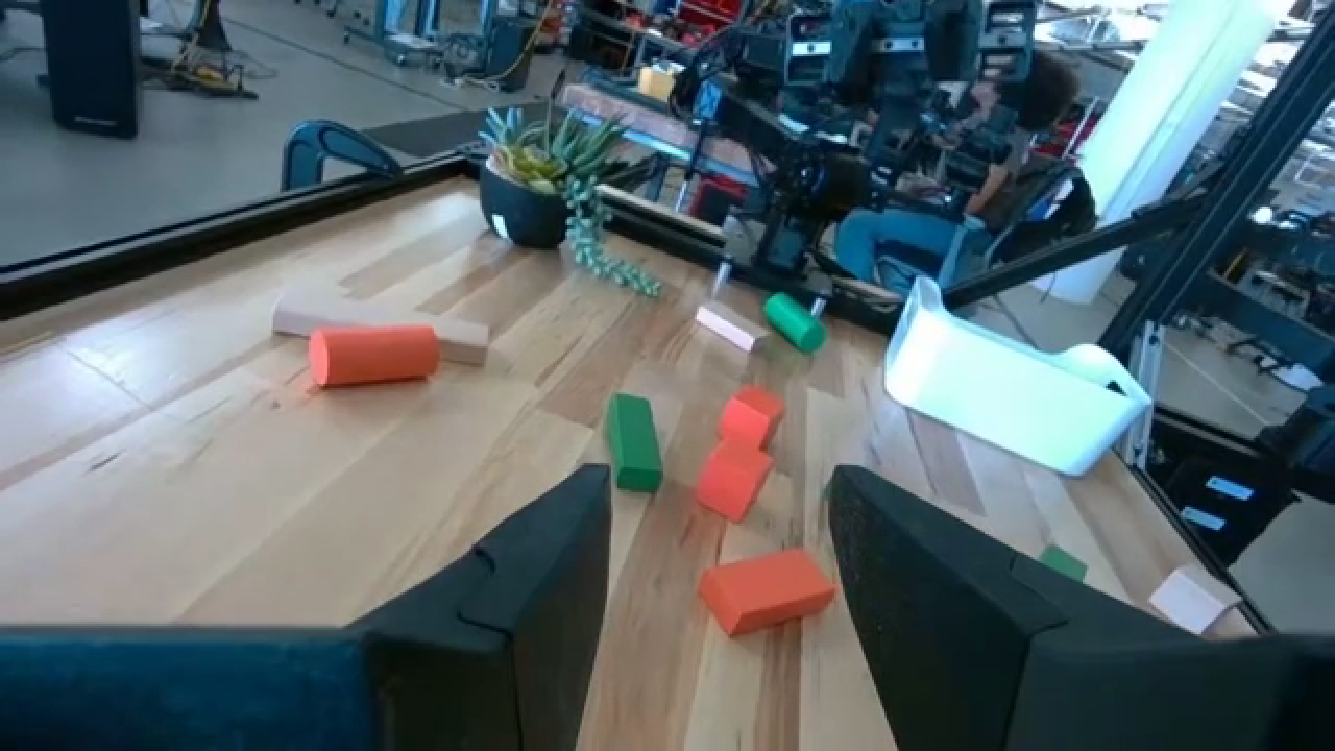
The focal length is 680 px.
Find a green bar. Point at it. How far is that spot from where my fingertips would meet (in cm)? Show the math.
Where the fingertips would meet: at (733, 499), depth: about 11.0 cm
Green bar: at (789, 320), depth: about 62.8 cm
Ahead = object depth - fingertip depth = 62.8 - 11.0 = 51.8 cm
Right of the fingertips: about 10.0 cm
Down from the fingertips: about -7.6 cm
Distance = sqrt(ahead^2 + right^2 + down^2) = sqrt(51.8^2 + 10.0^2 + (-7.6)^2) = 53.3 cm
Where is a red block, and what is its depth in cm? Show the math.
Location: (766, 591)
Edges: (758, 556), (775, 625)
Span in the image = sqrt((775 - 758)^2 + (625 - 556)^2) = 71 px
Actual span: about 3.2 cm
Depth = focal length * actual span / span in the image = 680 * 3.2 / 71 = 30.6 cm
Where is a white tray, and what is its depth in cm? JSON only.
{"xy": [1027, 397], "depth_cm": 54.6}
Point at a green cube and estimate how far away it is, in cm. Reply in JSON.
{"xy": [637, 459], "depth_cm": 36.8}
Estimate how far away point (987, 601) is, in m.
0.067
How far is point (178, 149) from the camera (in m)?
2.856
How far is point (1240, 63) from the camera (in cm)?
342.3
